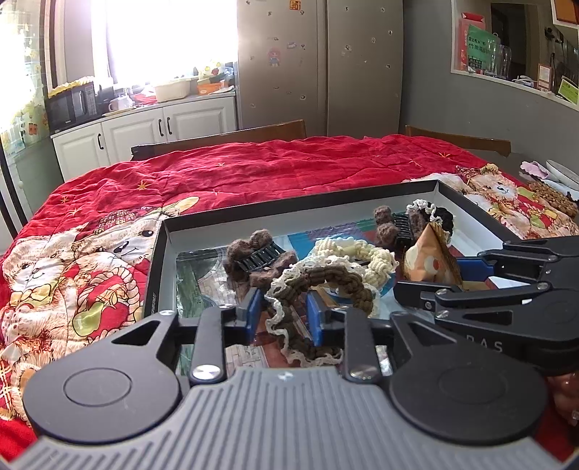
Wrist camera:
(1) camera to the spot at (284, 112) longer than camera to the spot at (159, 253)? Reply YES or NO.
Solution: YES
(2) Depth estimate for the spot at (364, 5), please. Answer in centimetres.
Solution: About 100.2cm from the camera.
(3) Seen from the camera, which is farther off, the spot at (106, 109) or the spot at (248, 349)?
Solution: My answer is the spot at (106, 109).
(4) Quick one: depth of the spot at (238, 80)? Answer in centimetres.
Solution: It's about 114.0cm away.
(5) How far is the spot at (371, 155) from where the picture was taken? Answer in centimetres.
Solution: Roughly 48.1cm.
